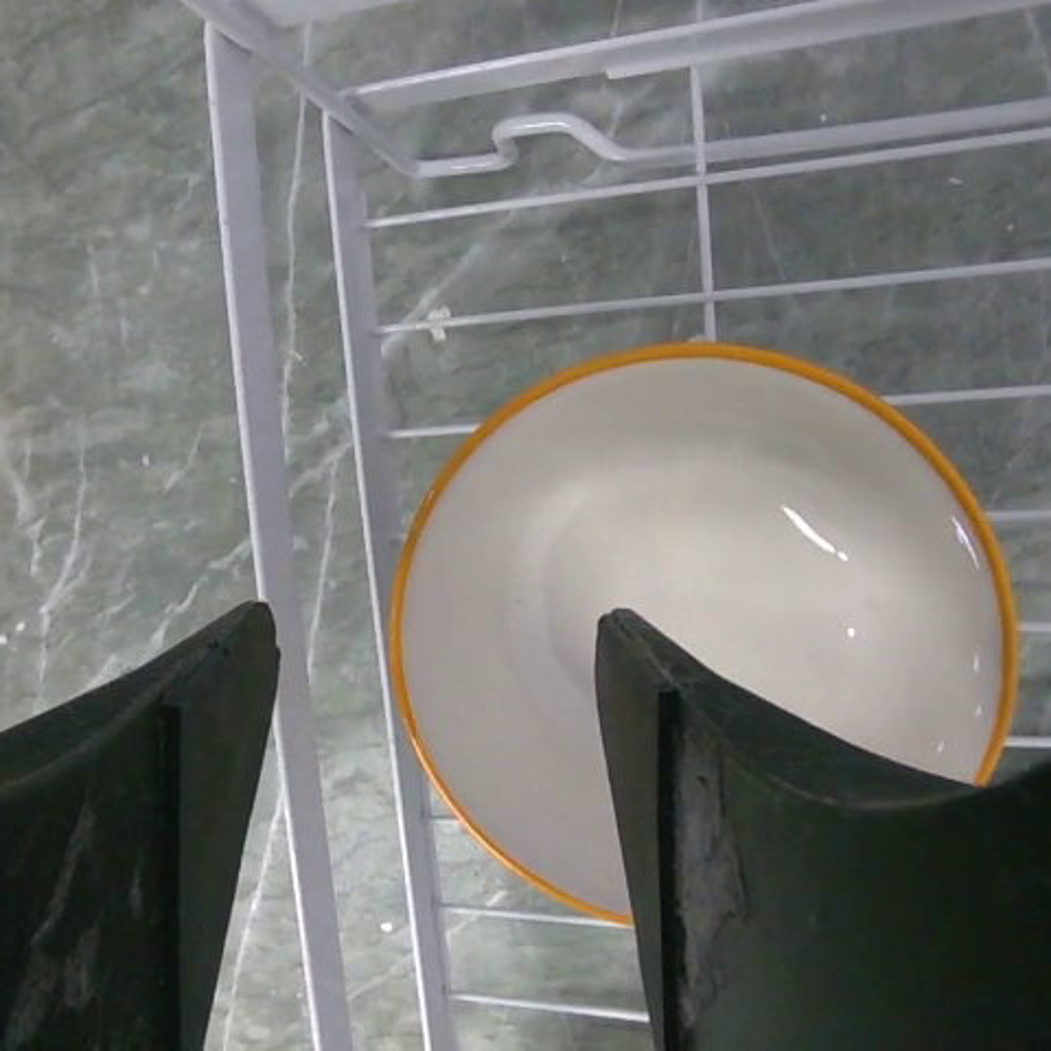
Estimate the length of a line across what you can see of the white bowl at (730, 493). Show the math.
Real size ≈ 10.9 cm
Opposite edges: (407, 720), (972, 498)
Size in pixels = √((972 − 407)² + (720 − 498)²) = 607 px
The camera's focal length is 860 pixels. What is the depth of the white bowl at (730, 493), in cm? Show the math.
Depth = focal length × real size / size in pixels = 860 × 10.9 / 607 = 15.4 cm
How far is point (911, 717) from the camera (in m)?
0.157
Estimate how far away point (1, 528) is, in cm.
31.9
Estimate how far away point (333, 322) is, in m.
0.272
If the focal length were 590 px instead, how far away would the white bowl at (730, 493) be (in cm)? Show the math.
Depth = focal length × real size / size in pixels = 590 × 10.9 / 607 = 10.6 cm
